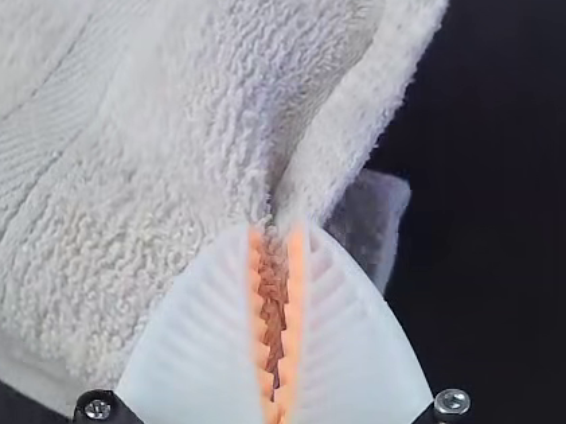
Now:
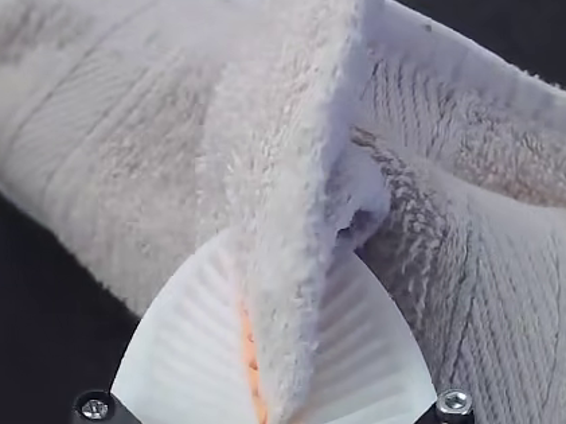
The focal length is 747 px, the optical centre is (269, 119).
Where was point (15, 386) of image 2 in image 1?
out of view
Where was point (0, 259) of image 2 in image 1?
out of view
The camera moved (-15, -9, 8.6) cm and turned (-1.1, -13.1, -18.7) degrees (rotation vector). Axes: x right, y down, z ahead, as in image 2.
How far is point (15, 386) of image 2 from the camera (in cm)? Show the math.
Match in image 1: out of view, so can't triangulate
Depth ~ 20.7 cm
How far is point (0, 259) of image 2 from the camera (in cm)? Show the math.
Match in image 1: out of view, so can't triangulate
Depth ~ 22.8 cm
